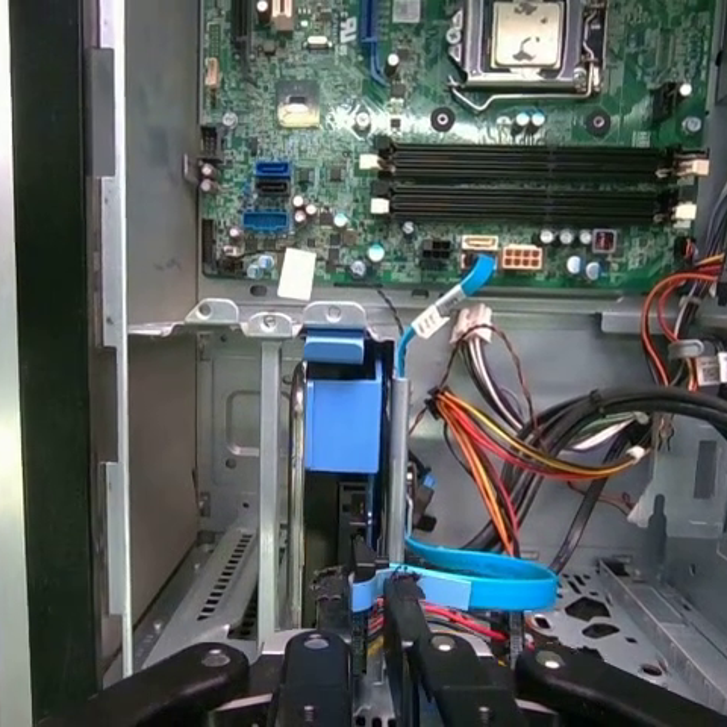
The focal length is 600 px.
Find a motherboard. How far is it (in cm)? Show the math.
Location: (400, 140)
Edges: (202, 146), (703, 146)
Size in pixels = 703 - 202 = 501 px
Real size ≈ 24.4 cm
Depth = focal length × real size / size in pixels = 600 × 24.4 / 501 = 29.2 cm
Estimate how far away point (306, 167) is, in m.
0.301
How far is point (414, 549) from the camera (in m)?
0.229
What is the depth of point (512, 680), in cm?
10.3
